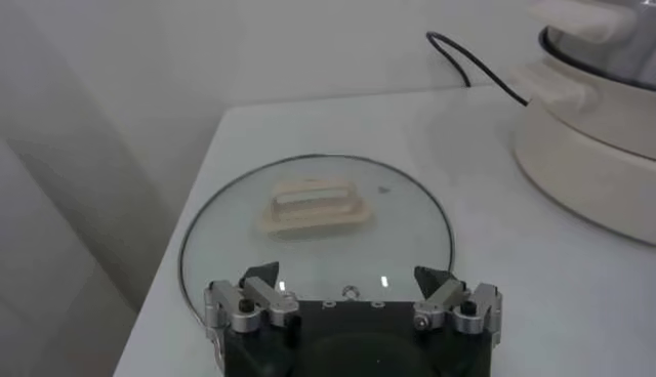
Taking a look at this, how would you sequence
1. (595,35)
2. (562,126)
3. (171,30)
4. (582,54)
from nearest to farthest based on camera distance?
1. (595,35)
2. (582,54)
3. (562,126)
4. (171,30)

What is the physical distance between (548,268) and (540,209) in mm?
86

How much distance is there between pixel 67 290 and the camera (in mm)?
559

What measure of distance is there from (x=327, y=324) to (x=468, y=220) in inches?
10.48

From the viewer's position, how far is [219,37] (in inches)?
21.07

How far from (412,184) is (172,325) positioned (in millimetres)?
292

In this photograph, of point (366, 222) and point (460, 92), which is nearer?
point (366, 222)

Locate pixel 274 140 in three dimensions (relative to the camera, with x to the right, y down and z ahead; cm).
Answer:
(-8.4, -7.4, 51.1)

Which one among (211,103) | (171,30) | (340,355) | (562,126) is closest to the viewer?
(340,355)

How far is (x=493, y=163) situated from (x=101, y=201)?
735 millimetres

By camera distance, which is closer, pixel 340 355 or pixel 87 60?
pixel 340 355

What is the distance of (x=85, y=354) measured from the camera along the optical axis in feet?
1.932

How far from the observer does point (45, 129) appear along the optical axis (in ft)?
1.930

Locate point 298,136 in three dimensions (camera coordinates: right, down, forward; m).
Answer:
(-0.047, -0.081, 0.516)

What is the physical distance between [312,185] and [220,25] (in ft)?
1.176

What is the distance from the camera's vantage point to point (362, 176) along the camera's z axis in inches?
16.71

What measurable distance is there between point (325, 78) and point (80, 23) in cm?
38.1

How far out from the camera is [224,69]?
22.30 inches

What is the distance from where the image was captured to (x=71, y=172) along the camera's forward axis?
0.646 metres

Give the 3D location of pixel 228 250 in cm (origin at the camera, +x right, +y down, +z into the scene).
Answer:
(-10.3, 6.1, 34.2)

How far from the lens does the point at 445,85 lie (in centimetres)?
62.6

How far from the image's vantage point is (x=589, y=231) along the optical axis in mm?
345

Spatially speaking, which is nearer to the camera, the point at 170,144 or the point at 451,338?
the point at 451,338
